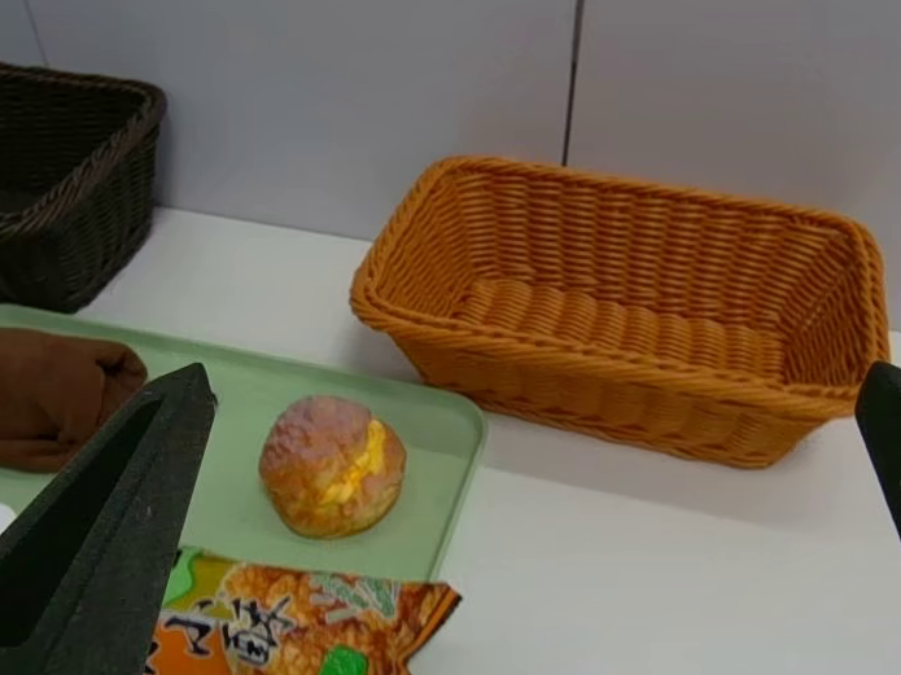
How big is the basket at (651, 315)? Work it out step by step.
True size ≈ 28.8 cm
Edge pixels: (364, 261), (884, 358)
Apparent size = √((884 − 364)² + (358 − 261)²) = 529 px
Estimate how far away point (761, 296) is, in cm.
56.7
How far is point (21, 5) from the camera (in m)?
0.600
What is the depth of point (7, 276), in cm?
54.8
